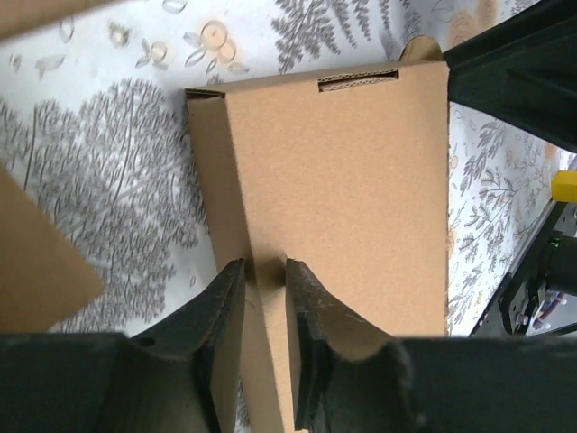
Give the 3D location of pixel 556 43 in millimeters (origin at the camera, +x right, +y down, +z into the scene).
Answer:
(121, -78, 179)

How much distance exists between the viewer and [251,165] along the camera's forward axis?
0.133 m

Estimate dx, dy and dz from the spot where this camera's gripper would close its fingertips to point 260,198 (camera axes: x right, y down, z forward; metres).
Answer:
(-0.003, -0.027, -0.011)

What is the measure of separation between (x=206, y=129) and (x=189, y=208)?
0.111 feet

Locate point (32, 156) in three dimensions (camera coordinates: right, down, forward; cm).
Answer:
(-7.9, -1.9, 11.6)

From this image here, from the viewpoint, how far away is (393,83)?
0.566 feet

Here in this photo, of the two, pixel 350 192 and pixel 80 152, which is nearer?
pixel 80 152

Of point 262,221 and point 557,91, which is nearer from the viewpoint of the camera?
point 262,221

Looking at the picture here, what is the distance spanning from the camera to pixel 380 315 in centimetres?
19.5

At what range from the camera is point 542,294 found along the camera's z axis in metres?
0.418

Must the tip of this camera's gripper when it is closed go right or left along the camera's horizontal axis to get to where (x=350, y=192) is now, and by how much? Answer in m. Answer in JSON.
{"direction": "right", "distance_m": 0.034}

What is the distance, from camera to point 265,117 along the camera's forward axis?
134 mm

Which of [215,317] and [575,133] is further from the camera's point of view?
[575,133]

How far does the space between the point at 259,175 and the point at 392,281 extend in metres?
0.099

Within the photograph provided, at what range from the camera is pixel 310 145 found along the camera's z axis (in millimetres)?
149

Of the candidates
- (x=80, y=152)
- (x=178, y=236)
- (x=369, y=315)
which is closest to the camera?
(x=80, y=152)

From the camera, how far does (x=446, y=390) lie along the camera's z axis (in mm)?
31

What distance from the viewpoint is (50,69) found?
11.6cm

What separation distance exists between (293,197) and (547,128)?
14.6 cm

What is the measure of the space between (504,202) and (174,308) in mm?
322

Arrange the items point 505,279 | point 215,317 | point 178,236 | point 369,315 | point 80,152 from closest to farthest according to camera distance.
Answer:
1. point 215,317
2. point 80,152
3. point 178,236
4. point 369,315
5. point 505,279

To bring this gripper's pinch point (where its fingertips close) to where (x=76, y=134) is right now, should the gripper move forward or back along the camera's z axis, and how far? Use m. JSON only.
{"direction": "back", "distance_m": 0.026}

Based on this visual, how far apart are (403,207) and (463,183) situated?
0.137 metres

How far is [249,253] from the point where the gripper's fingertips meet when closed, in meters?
0.012

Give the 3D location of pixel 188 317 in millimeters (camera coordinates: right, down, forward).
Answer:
(-23, 23, 87)

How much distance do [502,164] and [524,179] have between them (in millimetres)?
58

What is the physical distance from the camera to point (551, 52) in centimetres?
18.2
